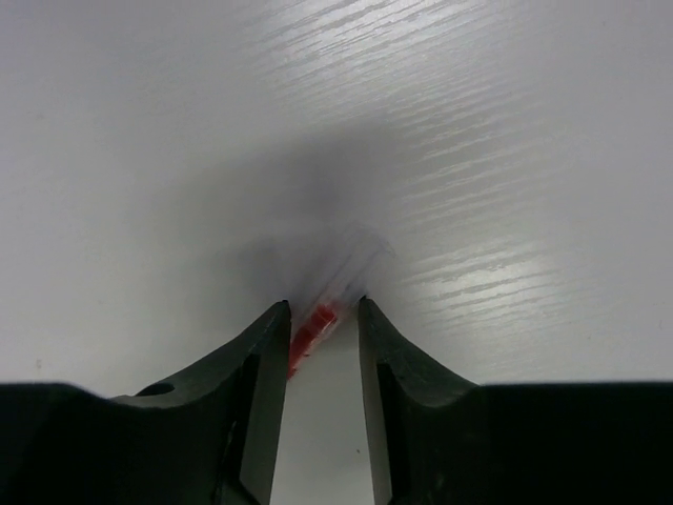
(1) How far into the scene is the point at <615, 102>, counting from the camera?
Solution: 4.8 inches
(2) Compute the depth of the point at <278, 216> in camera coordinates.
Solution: 5.5 inches
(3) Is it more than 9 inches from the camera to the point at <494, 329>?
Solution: nope
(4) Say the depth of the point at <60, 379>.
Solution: 6.6 inches
